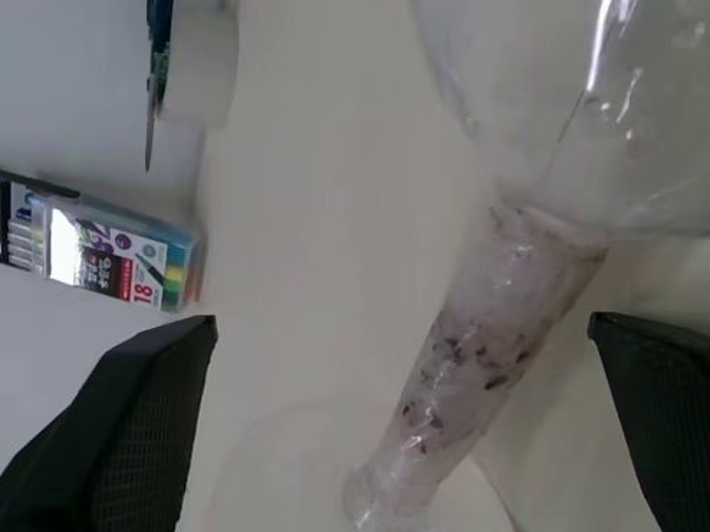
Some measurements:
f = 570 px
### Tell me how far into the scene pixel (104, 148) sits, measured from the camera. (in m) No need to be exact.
0.46

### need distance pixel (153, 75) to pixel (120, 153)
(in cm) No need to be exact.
8

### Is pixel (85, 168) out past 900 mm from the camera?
no

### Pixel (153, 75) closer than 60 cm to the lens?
yes

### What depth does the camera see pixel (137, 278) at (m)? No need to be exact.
0.44

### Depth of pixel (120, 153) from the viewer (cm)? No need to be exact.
46

